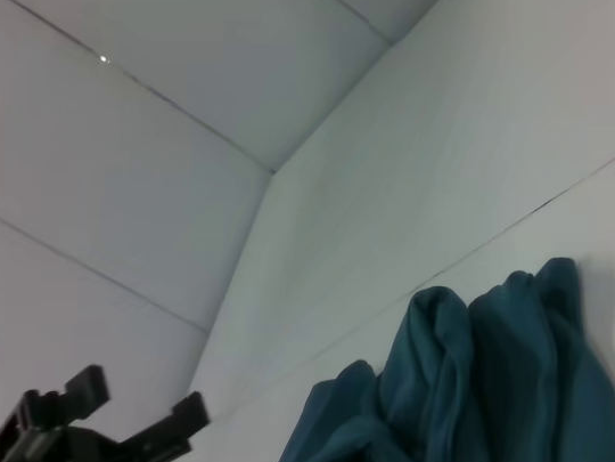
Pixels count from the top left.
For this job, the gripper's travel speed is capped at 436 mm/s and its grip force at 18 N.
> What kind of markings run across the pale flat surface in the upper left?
Thin straight dark lines
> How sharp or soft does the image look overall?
Slightly soft and blurry
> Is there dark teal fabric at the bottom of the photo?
Yes, folded dark teal fabric is at the bottom.
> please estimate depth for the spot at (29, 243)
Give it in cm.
102.7
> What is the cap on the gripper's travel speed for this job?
436 mm/s
